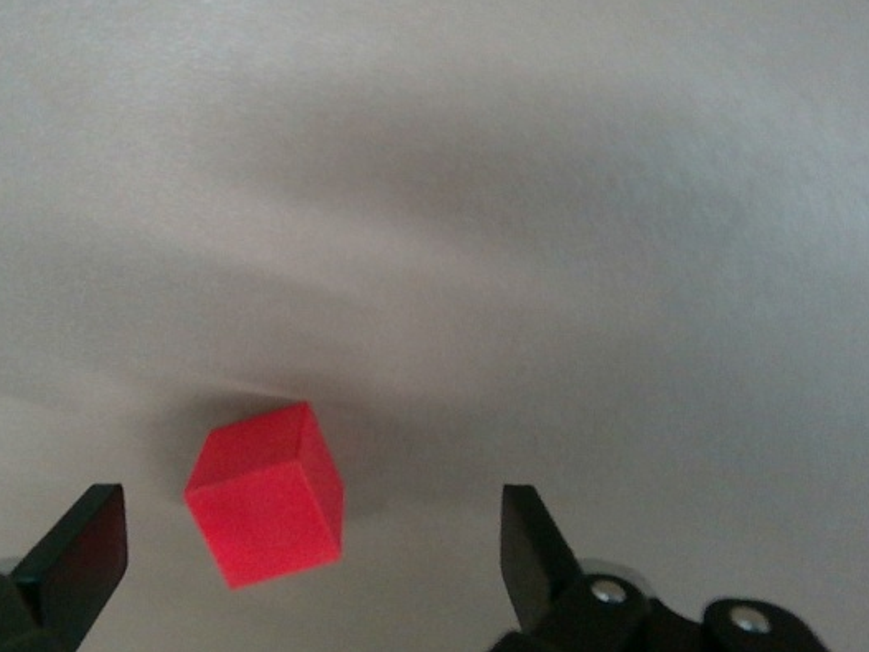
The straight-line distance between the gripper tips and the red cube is 0.02 m.
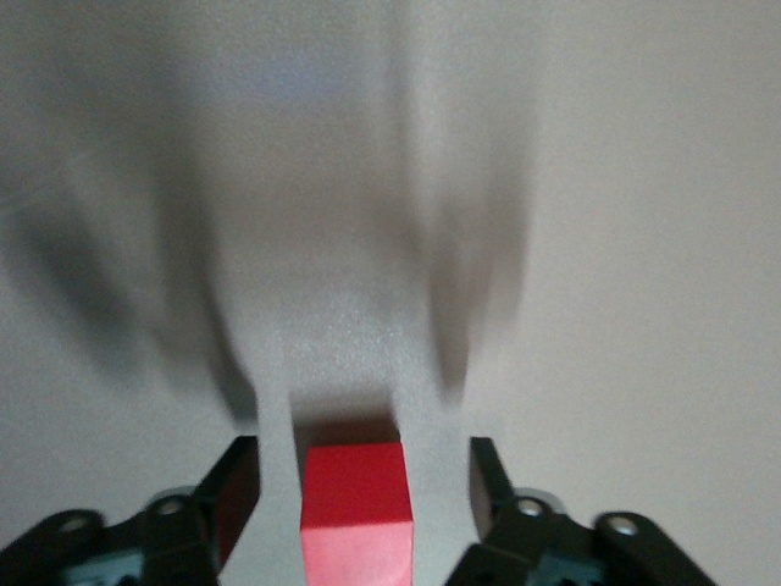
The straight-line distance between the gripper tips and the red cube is 0.03 m.
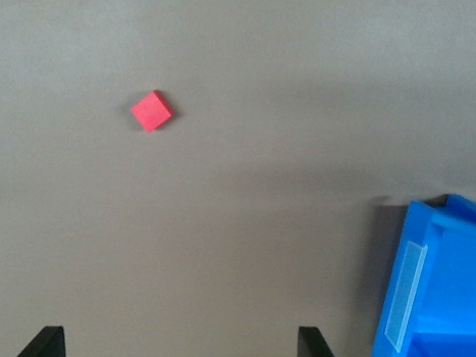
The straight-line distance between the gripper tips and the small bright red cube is 0.34 m.
